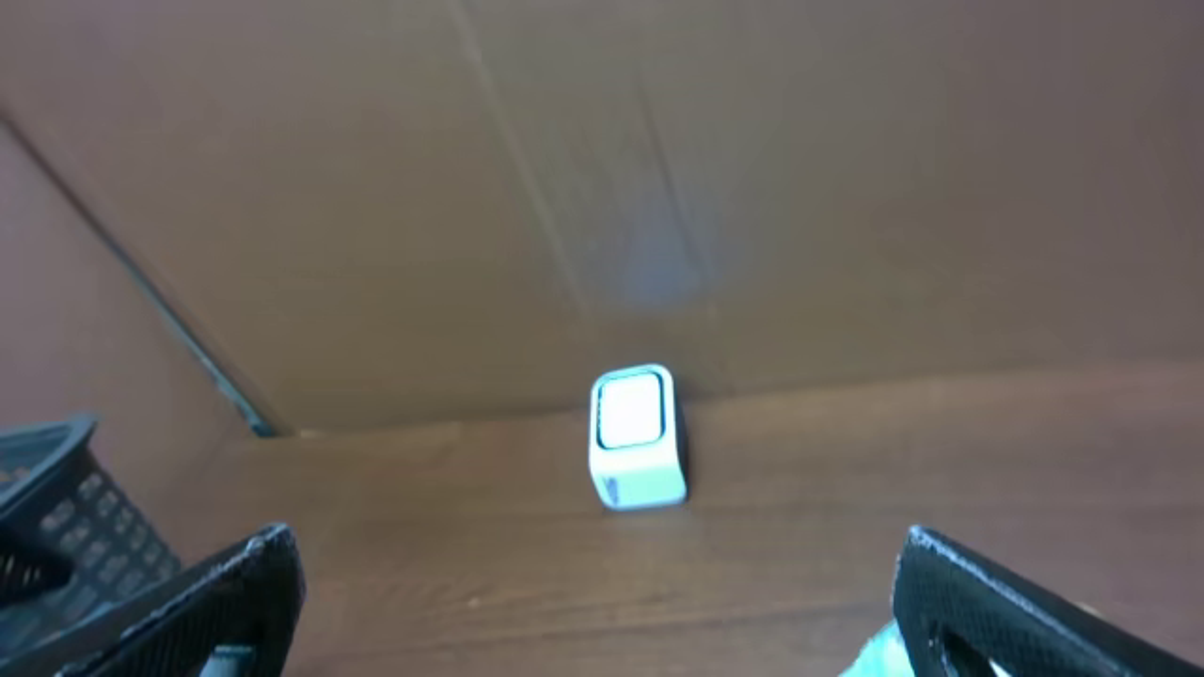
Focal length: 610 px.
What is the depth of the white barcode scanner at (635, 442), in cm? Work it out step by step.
Actual size ≈ 14.5 cm
Opposite edges: (630, 368), (641, 509)
Size in the image = √((641 - 630)² + (509 - 368)²) = 141 px
Distance = focal length × actual size / size in the image = 610 × 14.5 / 141 = 62.7 cm
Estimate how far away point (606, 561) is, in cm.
57.7
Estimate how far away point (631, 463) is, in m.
0.593
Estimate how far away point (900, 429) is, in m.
0.582
